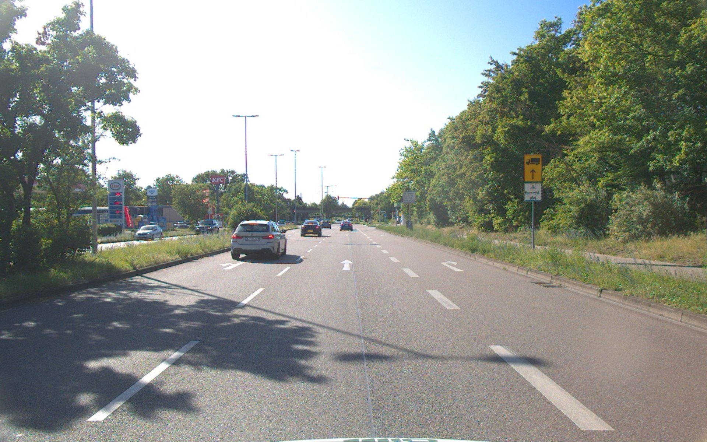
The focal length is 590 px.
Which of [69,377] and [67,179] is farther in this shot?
[67,179]

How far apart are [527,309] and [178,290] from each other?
7.45 m

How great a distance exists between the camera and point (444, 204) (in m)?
63.4

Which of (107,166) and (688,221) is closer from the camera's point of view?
(107,166)

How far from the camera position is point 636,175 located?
24.7m

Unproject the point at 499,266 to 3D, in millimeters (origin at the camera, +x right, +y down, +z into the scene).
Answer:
(4691, 1584, 19940)

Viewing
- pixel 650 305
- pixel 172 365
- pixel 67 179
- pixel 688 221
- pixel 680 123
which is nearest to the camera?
pixel 172 365

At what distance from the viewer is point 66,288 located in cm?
1233

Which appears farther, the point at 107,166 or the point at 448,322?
the point at 107,166

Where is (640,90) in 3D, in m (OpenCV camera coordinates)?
(10.28, -4.41, 21.77)

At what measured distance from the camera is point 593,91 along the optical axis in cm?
2694

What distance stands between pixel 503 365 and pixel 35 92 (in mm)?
14724

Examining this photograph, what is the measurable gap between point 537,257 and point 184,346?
1436 cm

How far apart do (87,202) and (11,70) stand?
439 centimetres

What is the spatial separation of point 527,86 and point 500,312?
31.6 metres

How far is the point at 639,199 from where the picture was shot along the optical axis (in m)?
22.0

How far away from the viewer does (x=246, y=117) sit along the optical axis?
52386 millimetres

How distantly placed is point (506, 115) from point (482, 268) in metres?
22.9

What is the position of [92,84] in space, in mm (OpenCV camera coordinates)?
(-6068, -2877, 13551)

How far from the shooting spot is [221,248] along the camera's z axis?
90.9ft

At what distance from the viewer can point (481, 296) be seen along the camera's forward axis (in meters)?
12.4

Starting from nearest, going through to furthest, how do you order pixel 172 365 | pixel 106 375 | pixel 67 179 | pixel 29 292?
pixel 106 375
pixel 172 365
pixel 29 292
pixel 67 179

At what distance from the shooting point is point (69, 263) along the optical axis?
16.9 m
